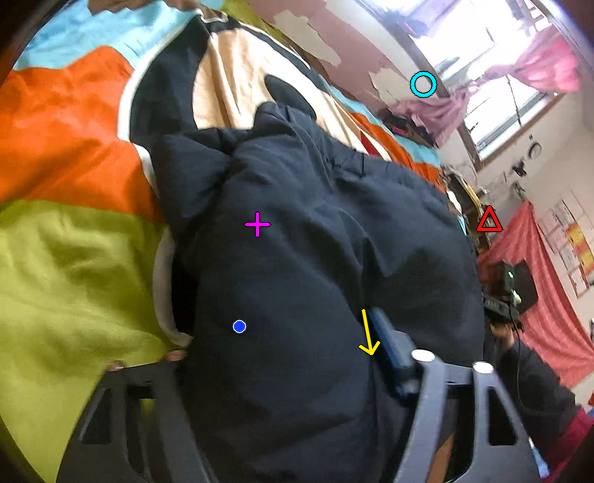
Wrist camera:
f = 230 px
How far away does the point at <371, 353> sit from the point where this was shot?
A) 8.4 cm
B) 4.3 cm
A)
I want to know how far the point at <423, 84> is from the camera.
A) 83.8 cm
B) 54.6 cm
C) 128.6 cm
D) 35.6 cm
A)
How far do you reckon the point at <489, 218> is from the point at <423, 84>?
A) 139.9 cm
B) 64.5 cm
A)
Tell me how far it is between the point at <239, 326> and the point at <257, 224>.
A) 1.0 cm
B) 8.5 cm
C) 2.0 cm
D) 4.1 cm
D)
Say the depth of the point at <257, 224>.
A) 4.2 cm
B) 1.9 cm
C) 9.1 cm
C)
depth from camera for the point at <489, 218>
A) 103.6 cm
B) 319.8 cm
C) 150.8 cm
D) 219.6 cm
C)
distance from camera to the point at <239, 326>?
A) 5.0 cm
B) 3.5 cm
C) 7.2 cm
C)
